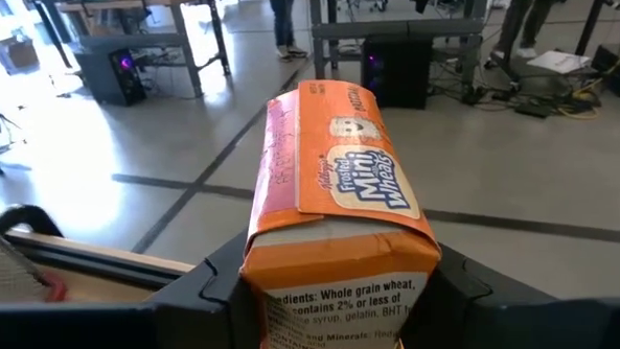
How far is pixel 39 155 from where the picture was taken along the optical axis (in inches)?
95.67

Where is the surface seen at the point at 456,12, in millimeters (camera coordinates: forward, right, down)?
(3082, 1317, -1463)

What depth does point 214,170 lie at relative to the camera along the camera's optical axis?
2.06 meters

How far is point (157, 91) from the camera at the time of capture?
315.9 cm

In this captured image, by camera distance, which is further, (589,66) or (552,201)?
(589,66)

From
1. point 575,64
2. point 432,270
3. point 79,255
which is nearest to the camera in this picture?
point 432,270

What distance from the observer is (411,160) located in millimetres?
2022

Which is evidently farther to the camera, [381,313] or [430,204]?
[430,204]

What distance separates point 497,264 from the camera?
1.38m

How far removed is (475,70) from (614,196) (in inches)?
51.14

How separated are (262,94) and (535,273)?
235.1cm

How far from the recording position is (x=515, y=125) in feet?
7.33

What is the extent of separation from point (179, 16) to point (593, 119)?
10.149 feet

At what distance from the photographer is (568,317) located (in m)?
0.04

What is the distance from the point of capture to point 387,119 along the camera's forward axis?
244.0cm

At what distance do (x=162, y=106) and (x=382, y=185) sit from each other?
324.7cm

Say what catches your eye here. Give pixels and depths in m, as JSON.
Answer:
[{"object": "orange cereal box", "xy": [331, 189], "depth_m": 0.072}]

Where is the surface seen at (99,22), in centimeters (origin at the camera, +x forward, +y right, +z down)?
(305.0, -194.2, -140.6)
